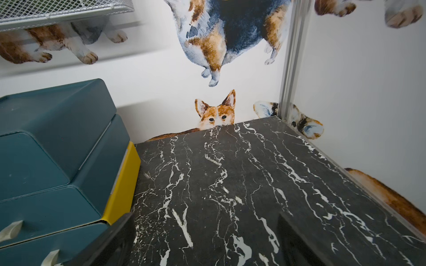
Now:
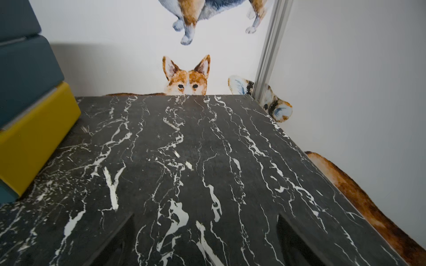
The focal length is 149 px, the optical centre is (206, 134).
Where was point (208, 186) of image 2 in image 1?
[260, 219]
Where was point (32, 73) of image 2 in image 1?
[116, 144]
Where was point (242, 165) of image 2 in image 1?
[286, 194]
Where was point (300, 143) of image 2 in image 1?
[338, 158]
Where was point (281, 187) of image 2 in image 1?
[329, 213]
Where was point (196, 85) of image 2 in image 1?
[225, 116]
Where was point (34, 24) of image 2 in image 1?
[112, 108]
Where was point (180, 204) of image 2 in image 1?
[241, 238]
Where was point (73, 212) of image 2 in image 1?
[161, 251]
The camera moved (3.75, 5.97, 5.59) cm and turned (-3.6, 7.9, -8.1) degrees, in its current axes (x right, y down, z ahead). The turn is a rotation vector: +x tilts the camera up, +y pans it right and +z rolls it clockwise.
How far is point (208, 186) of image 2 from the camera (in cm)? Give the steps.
In image 1: (260, 219)
Lens distortion: small, but non-square pixels can throw off triangulation
Estimated depth ≈ 23.2 cm
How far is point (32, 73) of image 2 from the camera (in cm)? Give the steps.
In image 1: (116, 144)
Lens distortion: small
Corrected for the turn = (116, 144) rotated by (3.6, -7.9, 8.1) degrees = (85, 120)
Disparity in x = 85 - 32 = 53 px
Pixels from centre = 85 - 206 = -121 px
Depth = (focal length · move right - pixels from centre · move ahead) / disparity = (149 · 3.75 - (-121) · 5.59) / 53 = (558.75 - (-676.39)) / 53 = 1235.14 / 53 = 23.3 cm
